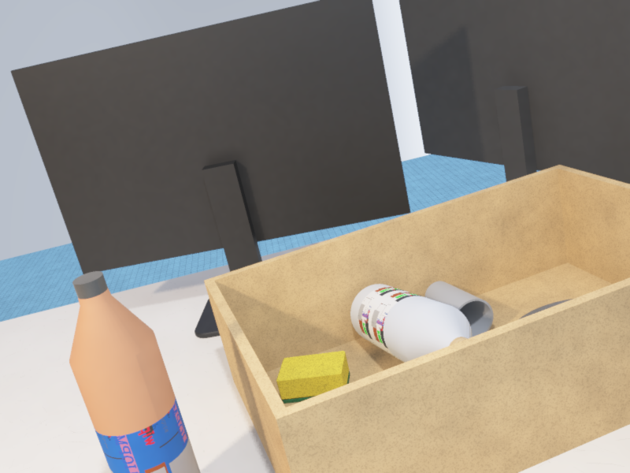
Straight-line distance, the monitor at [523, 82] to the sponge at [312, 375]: 26 inches.
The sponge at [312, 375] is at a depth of 38 inches.
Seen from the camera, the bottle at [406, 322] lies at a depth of 34 inches.
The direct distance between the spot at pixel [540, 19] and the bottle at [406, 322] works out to 24 inches.
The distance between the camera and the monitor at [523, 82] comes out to 49 inches.
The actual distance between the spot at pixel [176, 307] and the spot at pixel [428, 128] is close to 25 inches.
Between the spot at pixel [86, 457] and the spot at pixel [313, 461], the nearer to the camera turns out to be the spot at pixel [313, 461].
